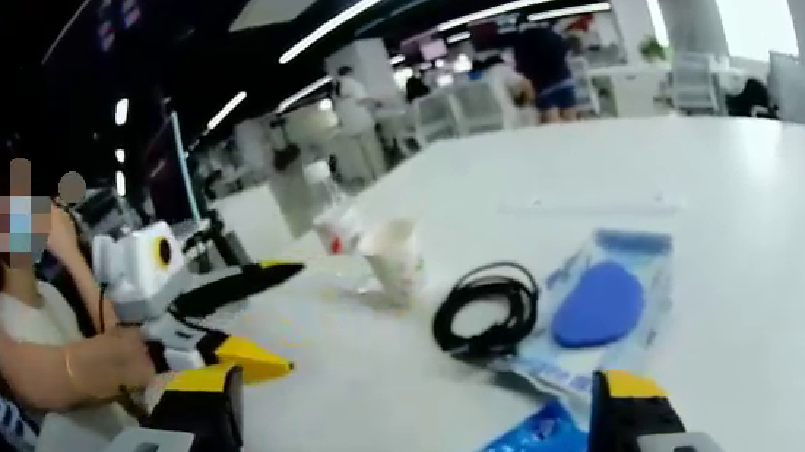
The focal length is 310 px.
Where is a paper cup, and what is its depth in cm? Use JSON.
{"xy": [390, 265], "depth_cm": 32.1}
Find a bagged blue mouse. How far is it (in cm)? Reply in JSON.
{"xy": [605, 303], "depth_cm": 23.2}
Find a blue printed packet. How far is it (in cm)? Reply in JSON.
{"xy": [560, 369], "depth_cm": 19.4}
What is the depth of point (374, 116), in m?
3.522
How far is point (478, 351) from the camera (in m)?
0.237
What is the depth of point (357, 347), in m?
0.316
